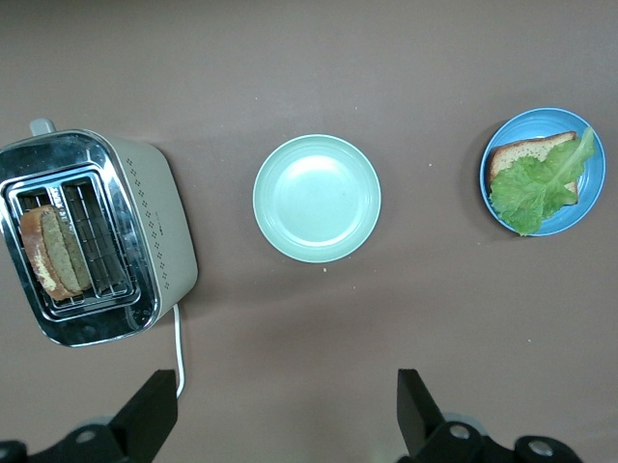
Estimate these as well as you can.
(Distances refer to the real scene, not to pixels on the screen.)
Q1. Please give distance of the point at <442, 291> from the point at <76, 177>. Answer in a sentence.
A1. The real-world distance between the point at <442, 291> and the point at <76, 177> is approximately 55.3 cm.

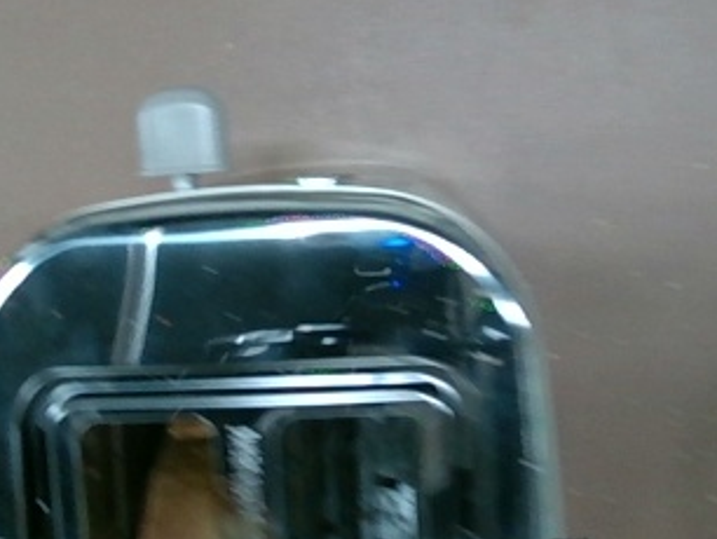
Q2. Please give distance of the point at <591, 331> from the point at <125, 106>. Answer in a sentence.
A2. The real-world distance between the point at <591, 331> and the point at <125, 106> is approximately 23.1 cm.

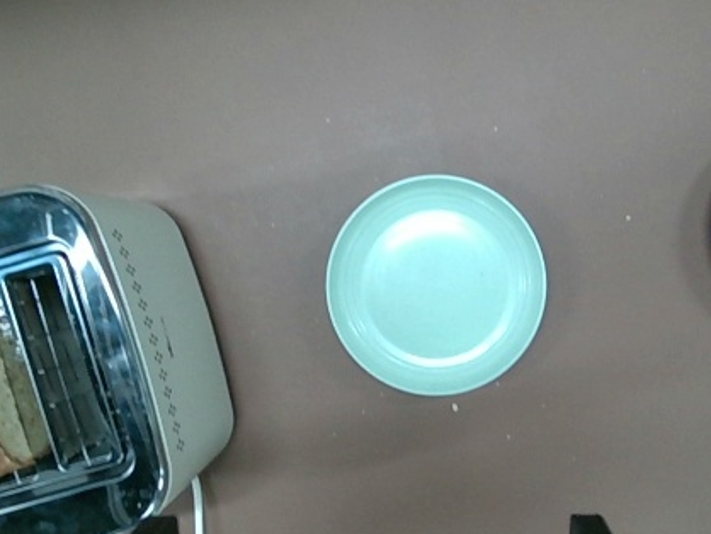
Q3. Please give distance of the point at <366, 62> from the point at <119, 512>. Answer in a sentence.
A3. The real-world distance between the point at <366, 62> and the point at <119, 512> is approximately 42.4 cm.

